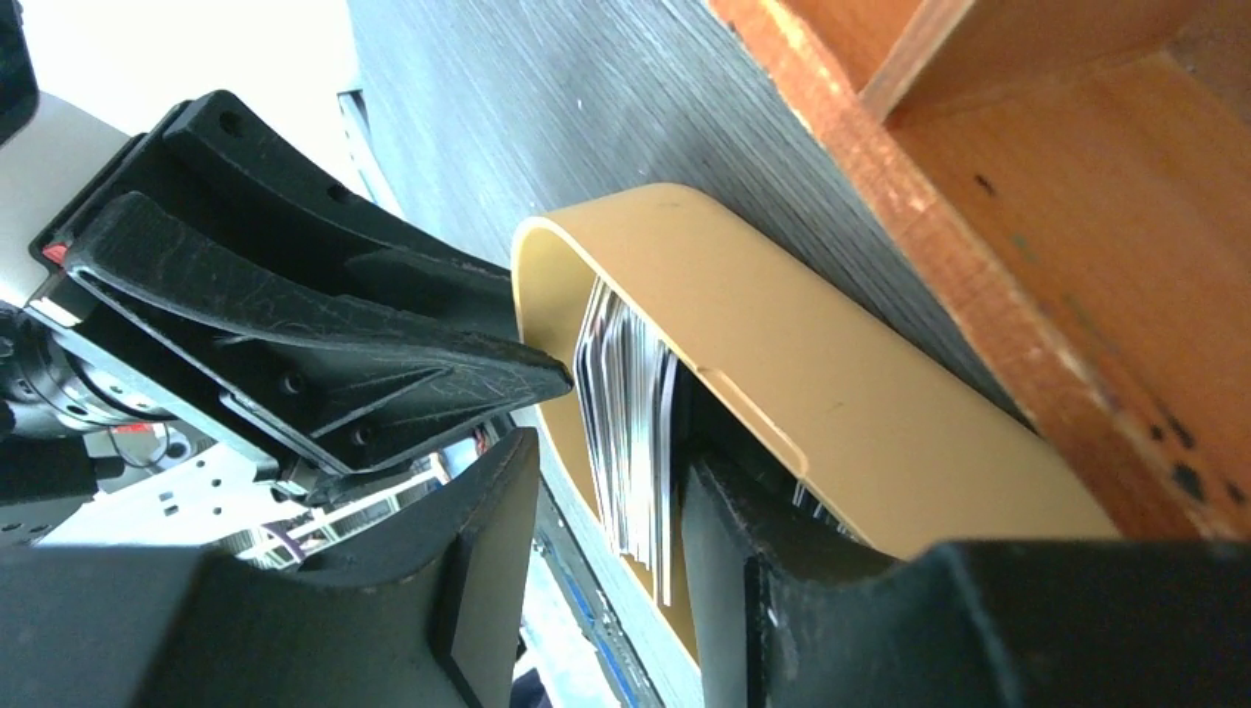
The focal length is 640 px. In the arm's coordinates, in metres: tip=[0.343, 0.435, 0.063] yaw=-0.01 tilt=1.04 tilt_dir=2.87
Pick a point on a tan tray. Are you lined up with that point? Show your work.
Tan tray: at (913, 457)
Spot straight below the gripper: (634, 426)
Gap right in the image ≈ 0.061 m
Gap up in the image ≈ 0.038 m (measured parallel to the ground, though from here the point appears below the landing spot)
Image right, in the arm's axes = (cos(yaw), sin(yaw)) = (cos(-0.01), sin(-0.01)) = (1.000, -0.010)
Image up, in the arm's axes = (-sin(yaw), cos(yaw)) = (0.010, 1.000)
Move = gap right · image right + gap up · image up = 0.061 · (1.000, -0.010) + 0.038 · (0.010, 1.000) = (0.061, 0.037) m
New position = tip + move = (0.343, 0.435) + (0.061, 0.037) = (0.404, 0.472) m
Distance to move = √(0.061² + 0.037²) = 0.071 m
Lined up (within 0.02 m)? 0.071 ≥ 0.02, so no
